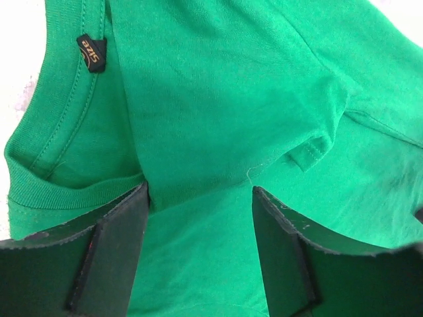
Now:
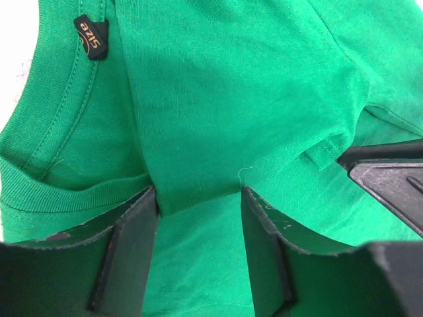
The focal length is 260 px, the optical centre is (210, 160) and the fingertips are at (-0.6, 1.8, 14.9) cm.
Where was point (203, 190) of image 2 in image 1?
[193, 187]
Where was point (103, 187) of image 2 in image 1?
[101, 186]
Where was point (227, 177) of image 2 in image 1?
[215, 175]
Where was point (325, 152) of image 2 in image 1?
[308, 155]
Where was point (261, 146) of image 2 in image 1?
[246, 147]
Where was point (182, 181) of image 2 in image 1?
[173, 179]
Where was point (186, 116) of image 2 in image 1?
[176, 122]
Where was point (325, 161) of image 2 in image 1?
[309, 163]
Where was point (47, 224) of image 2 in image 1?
[50, 220]
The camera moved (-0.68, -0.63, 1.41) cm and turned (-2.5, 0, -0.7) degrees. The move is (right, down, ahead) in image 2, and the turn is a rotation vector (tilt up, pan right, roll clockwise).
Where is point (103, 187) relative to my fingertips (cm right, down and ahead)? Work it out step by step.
In image 1: (101, 186)
Lens distortion: small
Corrected for the turn = (101, 186) rotated by (2.5, 0, 0.7) degrees = (101, 173)
Disparity in y = 173 - 187 = -14 px
Pixels from centre = 173 - 160 = 13 px
Depth = (focal length · move down - pixels from centre · move ahead) / disparity = (260 · (-0.63) - 13 · 1.41) / (-14) = (-163.8 - 18.33) / (-14) = -182.13 / (-14) = 13.0 cm
Right of the camera = (x - centre x) · depth / focal length = (103 - 210) · 13.0 / 260 = -5.3 cm
Down from the camera = (y - centre y) · depth / focal length = (187 - 160) · 13.0 / 260 = 1.4 cm
From the fingertips = (right, down, depth) - fingertips = (-5.3, 1.4, 13.0) - (-0.6, 1.8, 14.9) = (-4.7, -0.4, -1.9) cm
If I closed now, would that point be between the fingertips? maybe
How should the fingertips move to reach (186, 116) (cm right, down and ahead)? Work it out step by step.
In image 1: (176, 122)
Lens distortion: small, but the point shifts too little to triangulate reliably
Estimated depth ≈ 14.9 cm
Right of the camera = (x - centre x) · depth / focal length = (186 - 210) · 14.9 / 260 = -1.4 cm
Down from the camera = (y - centre y) · depth / focal length = (116 - 160) · 14.9 / 260 = -2.5 cm
From the fingertips = (right, down, depth) - fingertips = (-1.4, -2.5, 14.9) - (-0.6, 1.8, 14.9) = (-0.8, -4.3, 0.0) cm
If I closed now, would that point be between the fingertips? no
